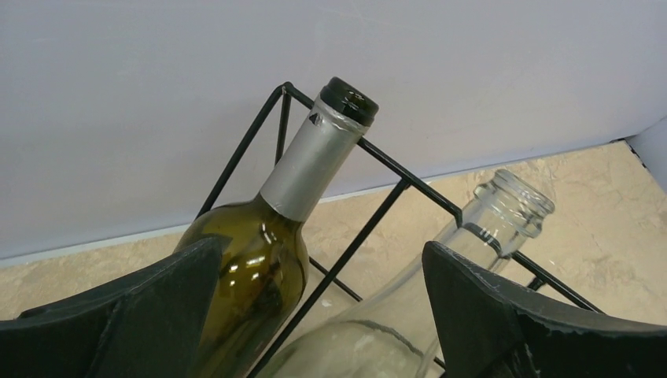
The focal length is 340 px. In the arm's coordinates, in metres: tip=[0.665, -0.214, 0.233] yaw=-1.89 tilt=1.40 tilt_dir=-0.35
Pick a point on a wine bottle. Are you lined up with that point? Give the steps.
Wine bottle: pixel (260, 287)
Going straight down, the gripper lands at: (307, 276)
Offset right in the picture: about -0.024 m
Offset up in the picture: about -0.010 m
Picture right, in the arm's axes = (cos(yaw), sin(yaw)) = (cos(-1.89), sin(-1.89)) = (-0.314, -0.949)
Picture up, in the arm's axes = (-sin(yaw), cos(yaw)) = (0.949, -0.314)
Move = offset right * picture right + offset up * picture up = -0.024 * (-0.314, -0.949) + (-0.010) * (0.949, -0.314) = (-0.002, 0.026) m
Target = tip + move = (0.665, -0.214) + (-0.002, 0.026) = (0.663, -0.188) m
Distance to move = sqrt((-0.002)^2 + 0.026^2) = 0.026 m
Lined up (within 0.02 m)? 0.026 >= 0.02, so no
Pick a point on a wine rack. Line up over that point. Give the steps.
Wine rack: pixel (285, 90)
Going straight down, the gripper lands at: (307, 276)
Offset right in the picture: about -0.024 m
Offset up in the picture: about 0.084 m
Picture right, in the arm's axes = (cos(yaw), sin(yaw)) = (cos(-1.89), sin(-1.89)) = (-0.314, -0.949)
Picture up, in the arm's axes = (-sin(yaw), cos(yaw)) = (0.949, -0.314)
Move = offset right * picture right + offset up * picture up = -0.024 * (-0.314, -0.949) + 0.084 * (0.949, -0.314) = (0.087, -0.004) m
Target = tip + move = (0.665, -0.214) + (0.087, -0.004) = (0.752, -0.218) m
Distance to move = sqrt(0.087^2 + (-0.004)^2) = 0.087 m
Lined up before moving (within 0.02 m)? 0.087 >= 0.02, so no
